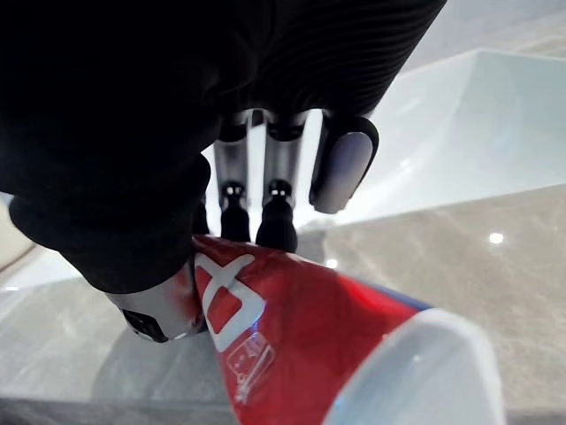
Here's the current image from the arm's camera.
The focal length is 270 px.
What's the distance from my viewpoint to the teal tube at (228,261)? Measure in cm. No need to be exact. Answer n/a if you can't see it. n/a
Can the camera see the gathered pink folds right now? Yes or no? No.
Estimate the camera's range to the red tube at (291,332). Measure in cm. No need to be exact. Answer n/a if you can't see it. About 7 centimeters.
